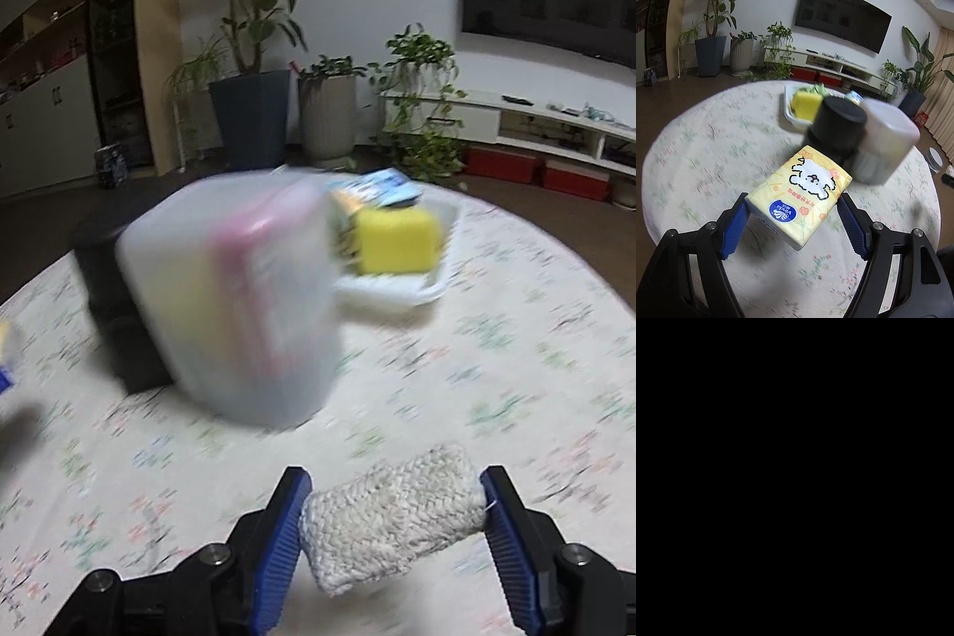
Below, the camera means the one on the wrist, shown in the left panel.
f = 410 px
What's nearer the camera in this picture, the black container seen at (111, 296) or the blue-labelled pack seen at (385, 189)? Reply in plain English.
The nearer one is the black container.
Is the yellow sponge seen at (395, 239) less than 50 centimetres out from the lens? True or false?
true
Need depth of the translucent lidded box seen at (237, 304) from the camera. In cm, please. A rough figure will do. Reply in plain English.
It's roughly 19 centimetres from the lens.
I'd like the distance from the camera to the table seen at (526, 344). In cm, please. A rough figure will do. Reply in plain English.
27 centimetres, roughly.
